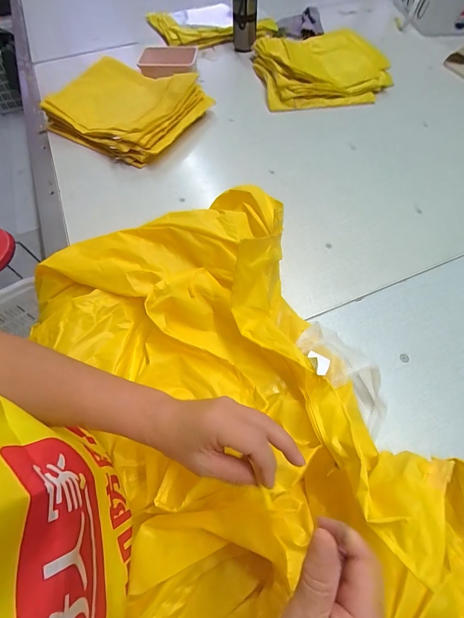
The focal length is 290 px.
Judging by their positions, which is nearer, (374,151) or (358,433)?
(358,433)

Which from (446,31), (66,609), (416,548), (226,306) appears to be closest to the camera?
(66,609)

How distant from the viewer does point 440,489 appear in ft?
0.896

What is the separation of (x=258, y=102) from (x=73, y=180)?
0.549m

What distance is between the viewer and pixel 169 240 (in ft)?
1.646

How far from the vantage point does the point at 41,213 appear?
2.128 feet

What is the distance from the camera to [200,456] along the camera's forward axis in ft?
0.785

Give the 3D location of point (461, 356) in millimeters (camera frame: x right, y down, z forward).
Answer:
(354, 73, 443)

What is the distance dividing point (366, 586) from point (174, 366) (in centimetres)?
31.9

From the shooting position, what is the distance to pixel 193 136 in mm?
742

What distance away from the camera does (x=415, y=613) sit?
26.6 cm

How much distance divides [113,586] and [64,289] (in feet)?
1.349

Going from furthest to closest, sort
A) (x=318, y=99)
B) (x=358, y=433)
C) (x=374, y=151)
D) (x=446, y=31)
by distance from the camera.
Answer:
(x=446, y=31) → (x=318, y=99) → (x=374, y=151) → (x=358, y=433)

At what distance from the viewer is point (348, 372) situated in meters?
0.374

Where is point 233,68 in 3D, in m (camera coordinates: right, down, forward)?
(0.005, -0.818, 0.976)

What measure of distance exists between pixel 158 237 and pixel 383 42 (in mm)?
1180

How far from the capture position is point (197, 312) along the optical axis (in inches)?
17.90

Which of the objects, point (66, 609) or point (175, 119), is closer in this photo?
point (66, 609)

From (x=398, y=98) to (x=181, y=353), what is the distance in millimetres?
937

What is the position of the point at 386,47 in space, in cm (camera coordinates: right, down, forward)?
(53.9, -90.8, 99.9)

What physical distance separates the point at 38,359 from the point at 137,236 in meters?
0.287

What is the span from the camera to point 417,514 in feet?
0.794

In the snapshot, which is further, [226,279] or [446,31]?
[446,31]
